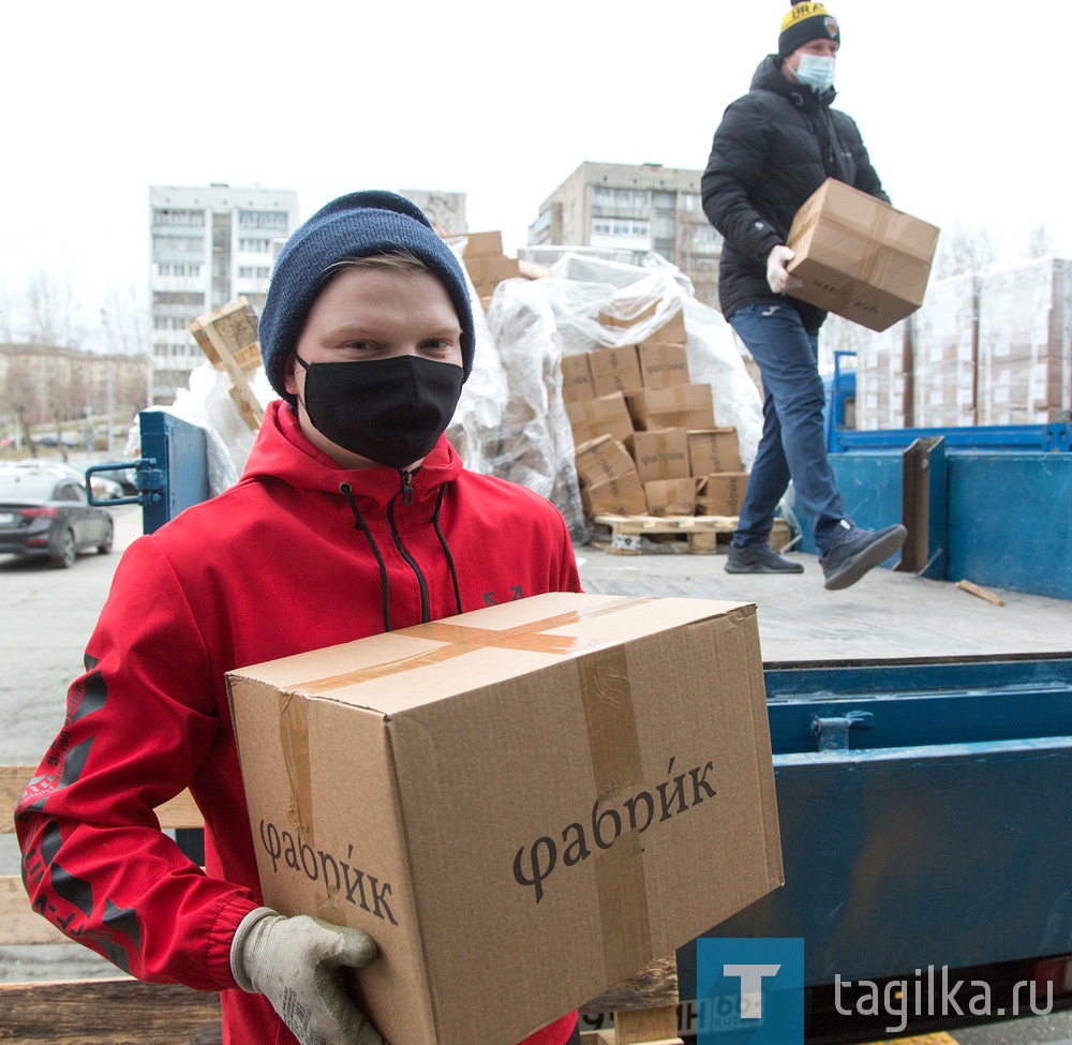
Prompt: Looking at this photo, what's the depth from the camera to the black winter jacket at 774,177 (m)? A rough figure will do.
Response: Around 4.0 m.

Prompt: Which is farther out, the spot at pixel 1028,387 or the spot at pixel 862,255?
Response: The spot at pixel 1028,387 is further away.

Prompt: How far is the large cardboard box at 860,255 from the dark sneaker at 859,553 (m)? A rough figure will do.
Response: approx 0.8 m

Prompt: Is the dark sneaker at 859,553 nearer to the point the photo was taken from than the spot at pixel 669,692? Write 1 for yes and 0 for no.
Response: 0

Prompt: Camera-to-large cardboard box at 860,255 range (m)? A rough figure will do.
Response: 3.7 m or so.

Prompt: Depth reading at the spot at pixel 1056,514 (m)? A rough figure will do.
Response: The spot at pixel 1056,514 sits about 3.5 m away.

